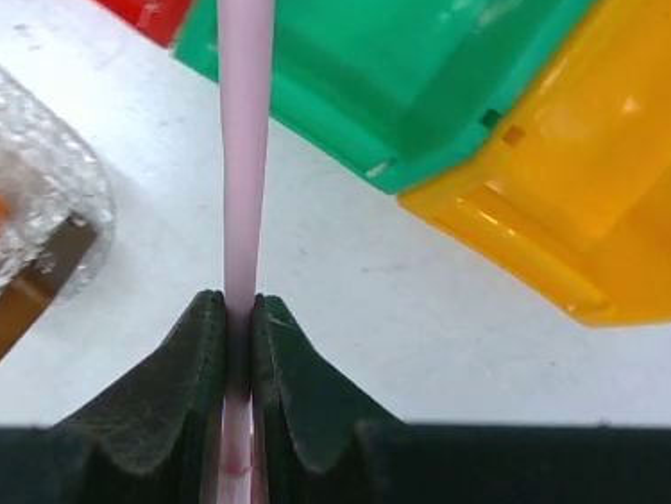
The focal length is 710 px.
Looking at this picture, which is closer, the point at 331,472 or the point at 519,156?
the point at 331,472

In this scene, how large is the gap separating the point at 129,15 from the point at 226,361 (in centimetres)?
20.8

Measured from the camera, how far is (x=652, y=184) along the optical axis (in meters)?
0.363

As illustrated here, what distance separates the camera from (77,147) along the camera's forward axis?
34.3 centimetres

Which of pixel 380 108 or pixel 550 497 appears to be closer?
pixel 550 497

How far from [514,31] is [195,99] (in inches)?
5.89

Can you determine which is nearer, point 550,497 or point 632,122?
point 550,497

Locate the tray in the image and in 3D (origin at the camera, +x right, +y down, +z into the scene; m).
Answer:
[22,152], at (-0.160, -0.051, 0.342)

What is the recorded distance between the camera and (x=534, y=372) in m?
0.411

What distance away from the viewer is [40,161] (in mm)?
344

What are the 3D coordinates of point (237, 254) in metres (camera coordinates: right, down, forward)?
(-0.019, 0.000, 0.131)

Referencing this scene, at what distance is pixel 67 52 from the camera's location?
12.82 inches

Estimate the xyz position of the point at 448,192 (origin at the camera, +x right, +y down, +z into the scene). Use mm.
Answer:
(46, -25, 298)

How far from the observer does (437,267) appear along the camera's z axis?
0.382m

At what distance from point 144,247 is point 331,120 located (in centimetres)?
13.1

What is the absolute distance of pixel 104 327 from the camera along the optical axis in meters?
0.387

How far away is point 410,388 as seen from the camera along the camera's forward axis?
411mm

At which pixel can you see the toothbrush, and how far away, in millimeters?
[249,63], 117 millimeters

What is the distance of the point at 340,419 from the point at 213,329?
4.2 cm
